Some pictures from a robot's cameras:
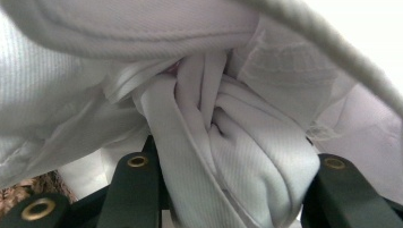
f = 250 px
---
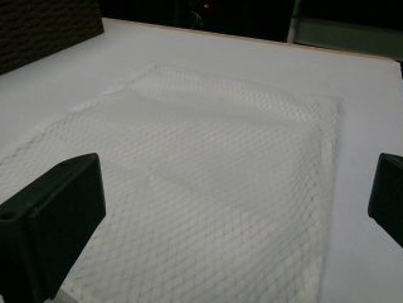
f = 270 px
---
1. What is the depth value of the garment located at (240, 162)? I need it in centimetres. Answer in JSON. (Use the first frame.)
{"estimate_cm": 6.9}
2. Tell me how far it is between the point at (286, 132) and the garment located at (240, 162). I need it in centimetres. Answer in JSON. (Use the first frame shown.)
{"estimate_cm": 1.8}
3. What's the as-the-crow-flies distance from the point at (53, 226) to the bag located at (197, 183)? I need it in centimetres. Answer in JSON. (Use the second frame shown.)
{"estimate_cm": 16.3}
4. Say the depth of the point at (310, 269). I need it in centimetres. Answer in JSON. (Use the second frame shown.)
{"estimate_cm": 16.7}
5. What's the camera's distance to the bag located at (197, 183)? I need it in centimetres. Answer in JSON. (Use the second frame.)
{"estimate_cm": 22.5}
